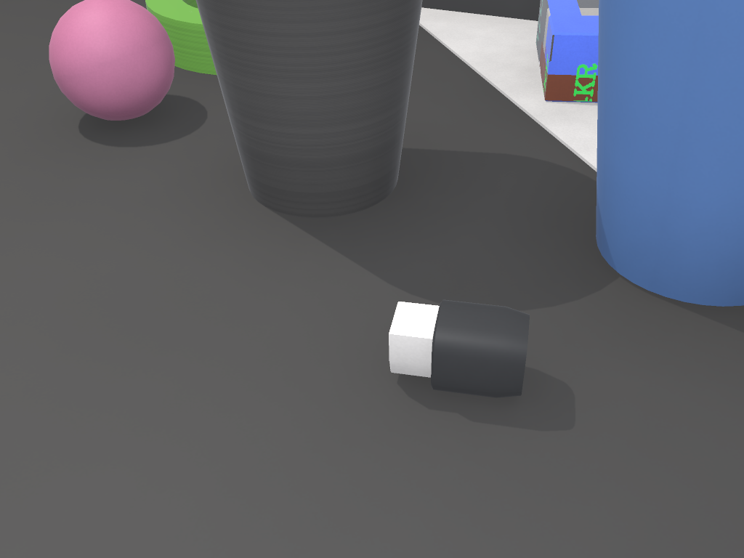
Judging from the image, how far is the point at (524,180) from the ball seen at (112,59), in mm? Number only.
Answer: 164
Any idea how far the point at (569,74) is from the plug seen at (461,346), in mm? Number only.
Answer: 185
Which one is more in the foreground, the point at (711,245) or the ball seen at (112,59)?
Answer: point at (711,245)
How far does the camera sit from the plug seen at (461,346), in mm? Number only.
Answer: 187
